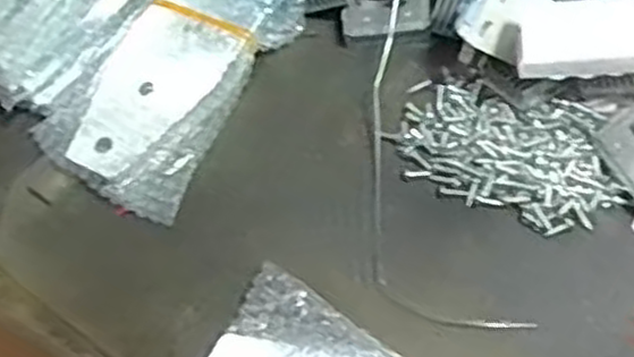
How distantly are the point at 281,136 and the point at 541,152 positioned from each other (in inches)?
4.98

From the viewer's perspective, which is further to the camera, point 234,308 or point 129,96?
point 129,96

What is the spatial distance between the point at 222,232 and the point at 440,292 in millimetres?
103

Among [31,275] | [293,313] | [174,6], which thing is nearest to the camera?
[293,313]

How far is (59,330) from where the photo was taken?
0.383 metres

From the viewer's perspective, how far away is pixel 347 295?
35.2 cm

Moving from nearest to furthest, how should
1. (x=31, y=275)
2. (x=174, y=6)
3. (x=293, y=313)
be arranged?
(x=293, y=313) → (x=31, y=275) → (x=174, y=6)

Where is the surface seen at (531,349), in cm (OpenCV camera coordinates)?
(9.0, 7.2, 34.2)

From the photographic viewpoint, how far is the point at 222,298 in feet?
1.201

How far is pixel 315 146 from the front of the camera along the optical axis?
1.328 feet

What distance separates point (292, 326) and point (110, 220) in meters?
0.108

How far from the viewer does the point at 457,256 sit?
0.366 metres

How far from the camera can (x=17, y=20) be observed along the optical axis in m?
0.411

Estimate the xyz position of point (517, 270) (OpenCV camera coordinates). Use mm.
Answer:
(88, 41, 359)

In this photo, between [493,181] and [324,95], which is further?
[324,95]

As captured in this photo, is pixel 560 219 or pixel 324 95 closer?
pixel 560 219

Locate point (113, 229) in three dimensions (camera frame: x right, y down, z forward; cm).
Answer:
(-9.3, 2.3, 39.4)

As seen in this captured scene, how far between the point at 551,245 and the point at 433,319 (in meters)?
0.063

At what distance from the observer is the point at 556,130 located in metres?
0.381

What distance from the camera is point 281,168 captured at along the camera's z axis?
40.4 centimetres

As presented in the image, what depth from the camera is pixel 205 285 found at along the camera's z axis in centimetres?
37.4

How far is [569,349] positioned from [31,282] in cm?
24.1

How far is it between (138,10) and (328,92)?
10.8 centimetres
